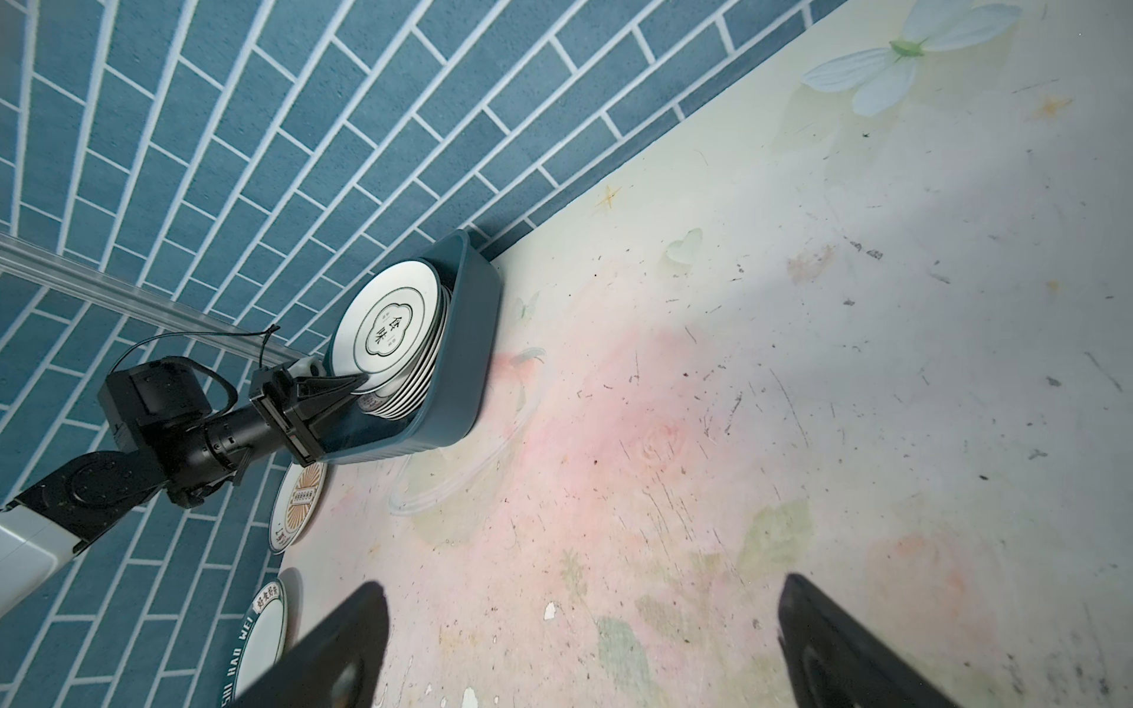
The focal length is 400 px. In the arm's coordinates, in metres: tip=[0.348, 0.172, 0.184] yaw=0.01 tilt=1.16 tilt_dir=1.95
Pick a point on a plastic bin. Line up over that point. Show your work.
Plastic bin: pixel (474, 315)
Going straight down, the gripper lands at: (784, 618)
Error right in the picture ≈ -0.237 m
Error up in the picture ≈ 0.278 m
Picture right, in the arm's axes = (cos(yaw), sin(yaw)) = (cos(0.01), sin(0.01)) = (1.000, 0.010)
Picture up, in the arm's axes = (-sin(yaw), cos(yaw)) = (-0.010, 1.000)
Move = error right · picture right + error up · picture up = -0.237 · (1.000, 0.010) + 0.278 · (-0.010, 1.000) = (-0.240, 0.276) m
Target = tip + move = (0.348, 0.172) + (-0.240, 0.276) = (0.108, 0.448) m
Length of the move = √((-0.240)² + 0.276²) = 0.366 m
Lined up before the move (within 0.02 m)? 0.366 ≥ 0.02, so no
